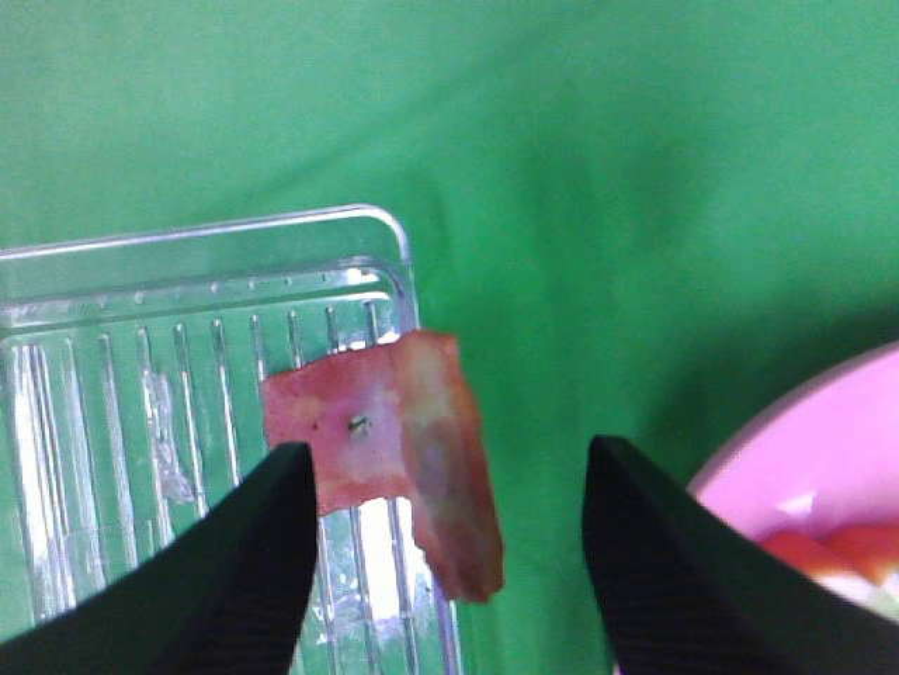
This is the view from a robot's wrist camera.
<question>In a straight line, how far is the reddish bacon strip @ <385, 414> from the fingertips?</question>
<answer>About 7.7 cm.</answer>
